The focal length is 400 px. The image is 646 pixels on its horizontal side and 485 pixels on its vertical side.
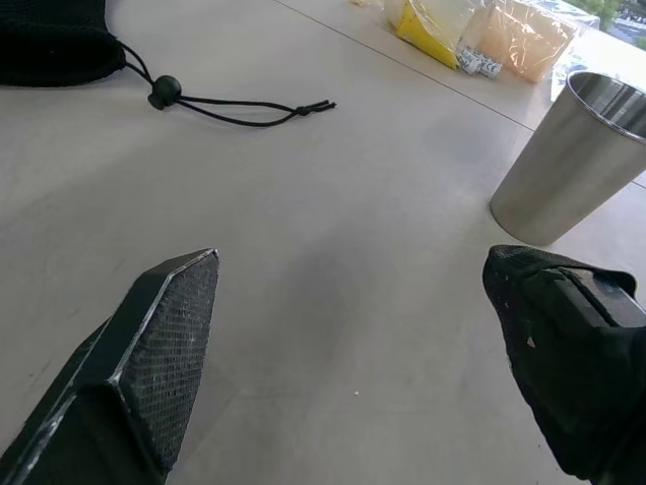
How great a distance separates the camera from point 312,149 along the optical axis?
226mm

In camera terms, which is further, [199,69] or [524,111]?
[524,111]

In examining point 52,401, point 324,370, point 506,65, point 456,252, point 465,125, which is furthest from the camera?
point 506,65

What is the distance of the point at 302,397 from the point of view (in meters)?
0.135

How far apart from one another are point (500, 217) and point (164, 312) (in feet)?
0.691

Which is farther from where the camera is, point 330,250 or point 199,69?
point 199,69

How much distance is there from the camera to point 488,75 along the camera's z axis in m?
0.366

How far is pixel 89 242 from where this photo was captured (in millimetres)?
151

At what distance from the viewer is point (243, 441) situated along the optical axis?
0.120 meters

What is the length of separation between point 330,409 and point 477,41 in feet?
1.160

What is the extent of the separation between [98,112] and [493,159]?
24.3 centimetres

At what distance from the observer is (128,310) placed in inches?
2.61

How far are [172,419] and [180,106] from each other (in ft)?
0.645

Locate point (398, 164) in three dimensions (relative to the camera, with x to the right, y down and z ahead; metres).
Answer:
(0.045, -0.047, 0.241)

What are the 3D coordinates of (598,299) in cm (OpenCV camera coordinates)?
(4.6, 0.9, 6.7)

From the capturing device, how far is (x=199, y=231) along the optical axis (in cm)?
16.8

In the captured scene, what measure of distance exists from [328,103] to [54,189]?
16.7 cm

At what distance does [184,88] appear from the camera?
23.3 cm

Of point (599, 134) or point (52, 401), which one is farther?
point (599, 134)

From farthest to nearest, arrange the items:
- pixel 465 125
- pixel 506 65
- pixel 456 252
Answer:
1. pixel 506 65
2. pixel 465 125
3. pixel 456 252

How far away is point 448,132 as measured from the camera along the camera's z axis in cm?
28.1

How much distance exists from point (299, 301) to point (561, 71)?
399 mm

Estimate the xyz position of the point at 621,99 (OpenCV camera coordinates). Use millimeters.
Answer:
(159, -77, 215)
